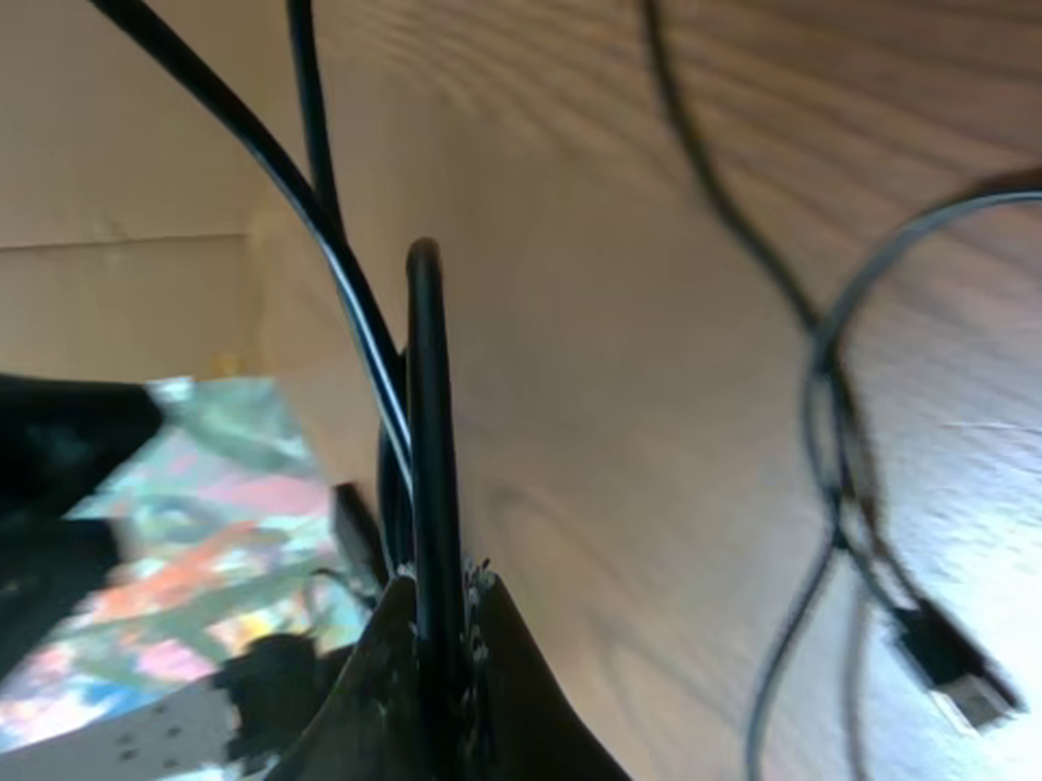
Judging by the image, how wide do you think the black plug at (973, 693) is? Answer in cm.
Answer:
1.9 centimeters.
